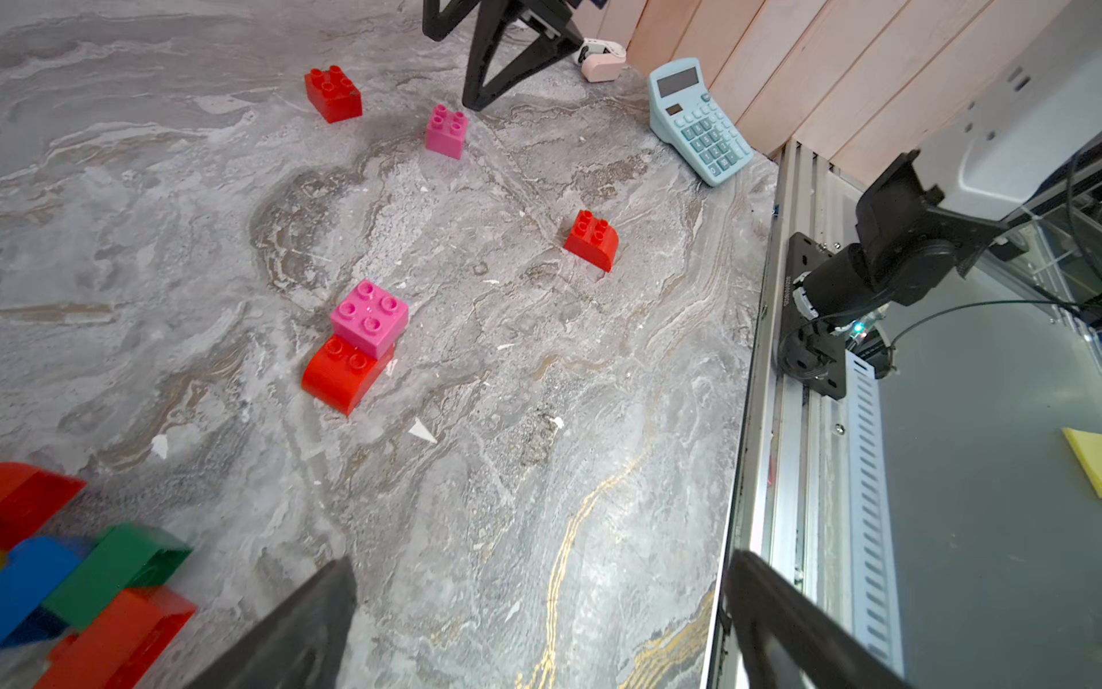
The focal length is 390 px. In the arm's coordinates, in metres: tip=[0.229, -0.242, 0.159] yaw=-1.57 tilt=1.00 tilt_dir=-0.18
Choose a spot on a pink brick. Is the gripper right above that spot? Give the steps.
Pink brick: at (369, 319)
Spot straight below the gripper: (469, 577)
Offset right in the image ≈ -0.072 m
Offset up in the image ≈ 0.119 m
Image right, in the arm's axes = (cos(yaw), sin(yaw)) = (cos(-1.57), sin(-1.57)) = (0.001, -1.000)
Image up, in the arm's axes = (-sin(yaw), cos(yaw)) = (1.000, 0.001)
Move = offset right * image right + offset up * image up = -0.072 * (0.001, -1.000) + 0.119 * (1.000, 0.001) = (0.119, 0.072) m
Target = tip + move = (0.229, -0.242) + (0.119, 0.072) = (0.348, -0.170) m
Distance to move = sqrt(0.119^2 + 0.072^2) = 0.139 m
Lined up (within 0.02 m)? 0.139 >= 0.02, so no
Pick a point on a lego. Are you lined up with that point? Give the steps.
Lego: at (330, 92)
Spot straight below the gripper: (469, 577)
Offset right in the image ≈ -0.142 m
Offset up in the image ≈ 0.319 m
Image right, in the arm's axes = (cos(yaw), sin(yaw)) = (cos(-1.57), sin(-1.57)) = (0.001, -1.000)
Image up, in the arm's axes = (-sin(yaw), cos(yaw)) = (1.000, 0.001)
Move = offset right * image right + offset up * image up = -0.142 * (0.001, -1.000) + 0.319 * (1.000, 0.001) = (0.319, 0.142) m
Target = tip + move = (0.229, -0.242) + (0.319, 0.142) = (0.548, -0.100) m
Distance to move = sqrt(0.319^2 + 0.142^2) = 0.349 m
Lined up (within 0.02 m)? 0.349 >= 0.02, so no
